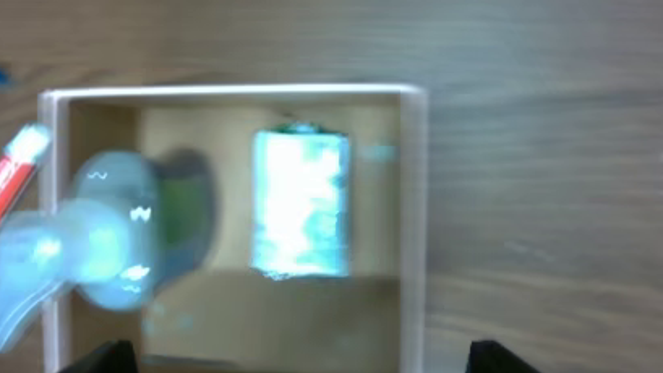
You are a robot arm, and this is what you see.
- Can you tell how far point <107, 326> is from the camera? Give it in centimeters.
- Depth: 31.6 cm.
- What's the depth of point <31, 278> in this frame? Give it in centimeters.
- I'd say 19.7 cm.
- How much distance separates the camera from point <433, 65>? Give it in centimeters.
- Its depth is about 33.4 cm.
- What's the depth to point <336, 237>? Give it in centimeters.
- It's roughly 31.8 cm from the lens.
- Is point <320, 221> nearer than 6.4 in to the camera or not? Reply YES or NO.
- NO
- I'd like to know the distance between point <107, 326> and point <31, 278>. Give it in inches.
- Just about 5.1 in.
